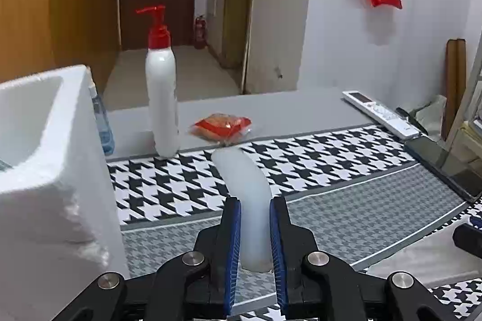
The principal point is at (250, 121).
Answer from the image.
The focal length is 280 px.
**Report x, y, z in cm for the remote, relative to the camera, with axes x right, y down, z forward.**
(23.3, -5.7, 53.2)

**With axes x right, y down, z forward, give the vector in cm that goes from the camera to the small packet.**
(-5.0, -0.9, 41.1)

